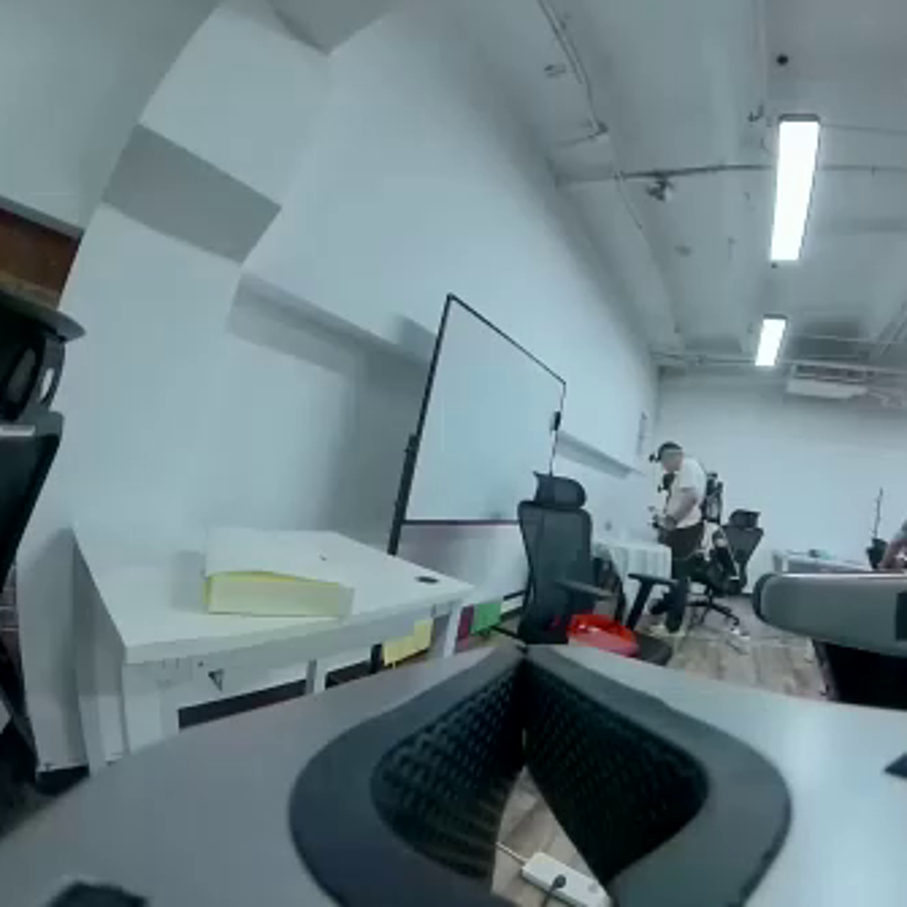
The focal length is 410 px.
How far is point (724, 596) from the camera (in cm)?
380.7
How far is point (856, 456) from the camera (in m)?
4.100
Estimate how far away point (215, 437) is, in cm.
108.6
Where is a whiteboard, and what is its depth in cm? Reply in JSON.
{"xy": [491, 407], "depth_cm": 183.7}
